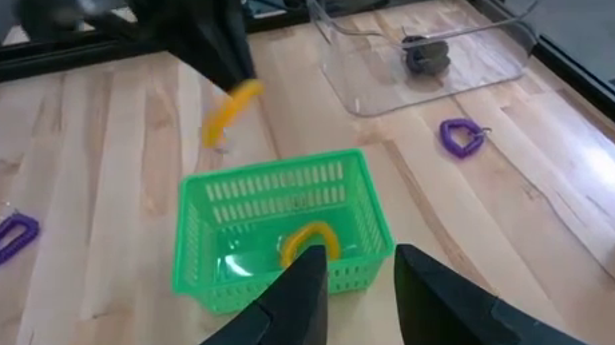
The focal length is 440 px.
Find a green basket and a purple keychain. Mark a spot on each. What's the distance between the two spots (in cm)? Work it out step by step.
Green basket: pixel (248, 203), depth ~ 38.2 cm
Purple keychain: pixel (461, 150), depth ~ 43.6 cm
Difference across the image ~ 21.1 cm
Depth difference = 43.6 - 38.2 = 5.4 cm
Straight-line distance = sqrt(difference across the image**2 + depth difference**2) = sqrt(21.1**2 + 5.4**2) = 21.8 cm
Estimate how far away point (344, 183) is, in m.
0.384
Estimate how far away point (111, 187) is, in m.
0.440
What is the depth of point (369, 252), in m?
0.342
